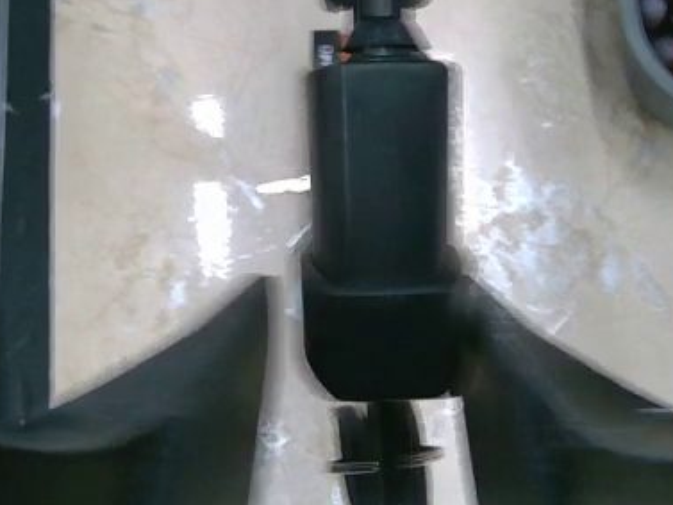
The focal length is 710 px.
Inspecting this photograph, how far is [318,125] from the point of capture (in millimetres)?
102

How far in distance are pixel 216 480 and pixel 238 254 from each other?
0.991ft

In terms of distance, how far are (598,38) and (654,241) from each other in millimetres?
127

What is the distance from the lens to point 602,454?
0.200 ft

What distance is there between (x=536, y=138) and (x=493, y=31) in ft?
0.239

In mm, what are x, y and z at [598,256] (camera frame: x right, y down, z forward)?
(144, 2, 379)

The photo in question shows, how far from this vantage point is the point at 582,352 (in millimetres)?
369

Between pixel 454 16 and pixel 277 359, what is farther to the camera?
pixel 454 16

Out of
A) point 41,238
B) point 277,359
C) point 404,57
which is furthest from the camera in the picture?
point 41,238

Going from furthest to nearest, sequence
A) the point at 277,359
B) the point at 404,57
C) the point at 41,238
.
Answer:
the point at 41,238 > the point at 277,359 > the point at 404,57

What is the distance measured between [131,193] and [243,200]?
0.220 ft

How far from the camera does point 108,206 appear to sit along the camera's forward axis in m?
0.414

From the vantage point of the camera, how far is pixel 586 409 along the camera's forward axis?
8.1cm

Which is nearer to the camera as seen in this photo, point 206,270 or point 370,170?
point 370,170

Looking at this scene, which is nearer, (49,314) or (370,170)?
(370,170)

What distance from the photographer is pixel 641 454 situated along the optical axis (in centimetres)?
5.9

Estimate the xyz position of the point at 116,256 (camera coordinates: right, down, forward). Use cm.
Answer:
(-12.5, 0.2, 40.7)

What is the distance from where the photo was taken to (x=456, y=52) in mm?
412

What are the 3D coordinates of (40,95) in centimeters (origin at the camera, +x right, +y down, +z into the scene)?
(-18.3, -9.7, 43.5)

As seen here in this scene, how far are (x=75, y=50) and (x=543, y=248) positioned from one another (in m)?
0.309

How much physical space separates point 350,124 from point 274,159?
1.033ft

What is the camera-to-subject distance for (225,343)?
0.106 meters

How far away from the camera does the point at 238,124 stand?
1.366ft
